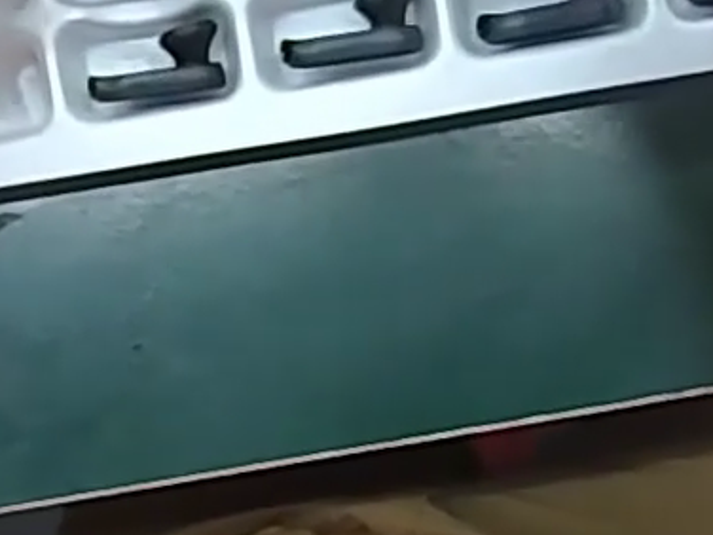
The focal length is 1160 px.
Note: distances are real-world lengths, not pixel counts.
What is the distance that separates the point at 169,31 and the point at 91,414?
0.343ft

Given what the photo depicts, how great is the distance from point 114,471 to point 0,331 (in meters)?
0.050

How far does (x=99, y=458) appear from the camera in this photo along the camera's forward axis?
309mm

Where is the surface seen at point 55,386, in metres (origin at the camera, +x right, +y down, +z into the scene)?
(-0.082, 0.032, 0.308)

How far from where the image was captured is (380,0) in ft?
0.980

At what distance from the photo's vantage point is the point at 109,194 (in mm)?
316

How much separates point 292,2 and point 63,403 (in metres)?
0.123

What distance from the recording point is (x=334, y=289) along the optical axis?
31.9 cm

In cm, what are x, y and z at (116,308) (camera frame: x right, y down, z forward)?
(-6.5, 1.1, 31.0)

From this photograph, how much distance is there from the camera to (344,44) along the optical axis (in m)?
0.300

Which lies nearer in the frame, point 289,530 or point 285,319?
point 285,319

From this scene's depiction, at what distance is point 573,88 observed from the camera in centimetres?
29.5

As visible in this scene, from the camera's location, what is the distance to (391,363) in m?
0.317

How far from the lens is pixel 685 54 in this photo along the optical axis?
292 mm

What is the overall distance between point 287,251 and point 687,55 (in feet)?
0.369

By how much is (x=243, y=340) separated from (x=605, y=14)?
0.126 m

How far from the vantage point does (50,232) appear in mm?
314

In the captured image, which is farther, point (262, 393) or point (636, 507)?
point (636, 507)

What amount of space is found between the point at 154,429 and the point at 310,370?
0.046m

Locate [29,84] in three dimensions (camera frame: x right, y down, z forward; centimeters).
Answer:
(-8.9, -5.0, 31.1)

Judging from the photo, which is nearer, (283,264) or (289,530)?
(283,264)
